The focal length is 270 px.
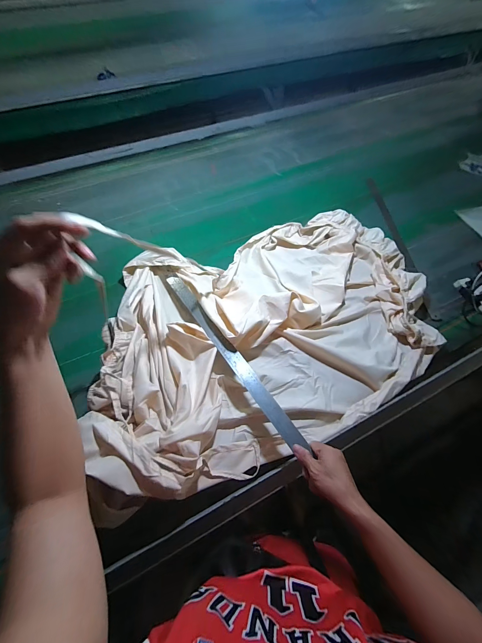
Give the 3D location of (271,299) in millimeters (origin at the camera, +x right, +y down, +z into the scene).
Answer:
(77, -56, 678)

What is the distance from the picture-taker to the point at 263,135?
45.94 inches

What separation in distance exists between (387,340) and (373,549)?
479 millimetres

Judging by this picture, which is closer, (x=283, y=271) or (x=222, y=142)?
(x=283, y=271)

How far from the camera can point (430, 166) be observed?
1.10 m

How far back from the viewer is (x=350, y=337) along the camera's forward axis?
73.2 cm

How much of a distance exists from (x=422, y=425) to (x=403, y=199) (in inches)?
44.26

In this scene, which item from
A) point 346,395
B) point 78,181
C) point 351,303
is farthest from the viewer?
point 78,181

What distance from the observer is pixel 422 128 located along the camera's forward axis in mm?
1225

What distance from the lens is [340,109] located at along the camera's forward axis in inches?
50.56

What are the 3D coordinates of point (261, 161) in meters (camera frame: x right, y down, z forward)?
(0.081, -0.634, 1.063)

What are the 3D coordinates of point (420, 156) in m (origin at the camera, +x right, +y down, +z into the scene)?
(0.763, -0.698, 1.141)

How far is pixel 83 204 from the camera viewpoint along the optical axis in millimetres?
911

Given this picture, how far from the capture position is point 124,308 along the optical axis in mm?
671

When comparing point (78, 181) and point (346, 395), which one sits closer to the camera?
point (346, 395)

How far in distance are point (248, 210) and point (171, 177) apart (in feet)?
1.07

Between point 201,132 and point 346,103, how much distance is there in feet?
2.36

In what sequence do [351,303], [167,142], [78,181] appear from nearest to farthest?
[351,303]
[78,181]
[167,142]

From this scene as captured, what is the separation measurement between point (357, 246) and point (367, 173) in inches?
19.10

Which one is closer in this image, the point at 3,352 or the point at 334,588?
the point at 3,352

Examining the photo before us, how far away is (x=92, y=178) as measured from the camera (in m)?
1.03

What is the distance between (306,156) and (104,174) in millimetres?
812

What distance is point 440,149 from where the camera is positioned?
1.15 m
